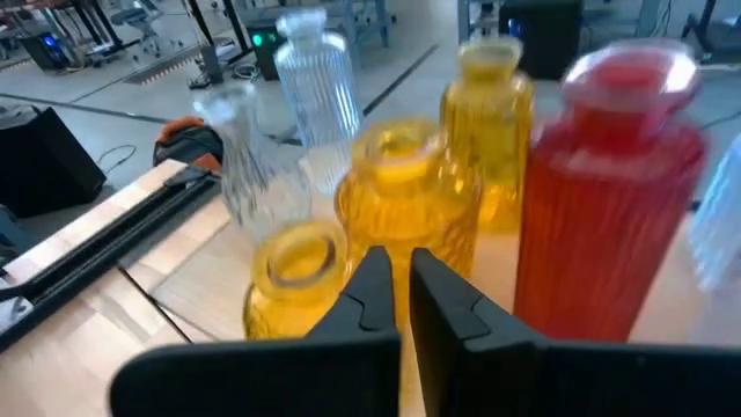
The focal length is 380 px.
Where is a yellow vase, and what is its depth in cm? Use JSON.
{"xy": [488, 97], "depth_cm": 20.2}
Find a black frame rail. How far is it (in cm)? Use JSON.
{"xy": [88, 261], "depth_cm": 53.0}
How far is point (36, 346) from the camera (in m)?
0.444
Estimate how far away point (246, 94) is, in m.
0.231
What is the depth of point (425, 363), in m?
0.081
